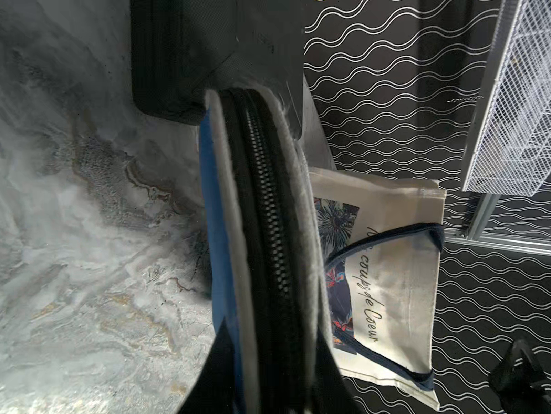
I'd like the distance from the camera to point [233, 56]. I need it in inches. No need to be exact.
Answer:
8 inches
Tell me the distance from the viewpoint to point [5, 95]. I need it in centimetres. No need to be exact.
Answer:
14 centimetres
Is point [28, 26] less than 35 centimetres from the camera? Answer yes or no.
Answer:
yes
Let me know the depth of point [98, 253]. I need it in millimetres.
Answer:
192 millimetres
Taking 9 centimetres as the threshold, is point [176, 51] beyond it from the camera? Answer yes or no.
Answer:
yes
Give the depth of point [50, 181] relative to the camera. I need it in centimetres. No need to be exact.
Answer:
16 centimetres
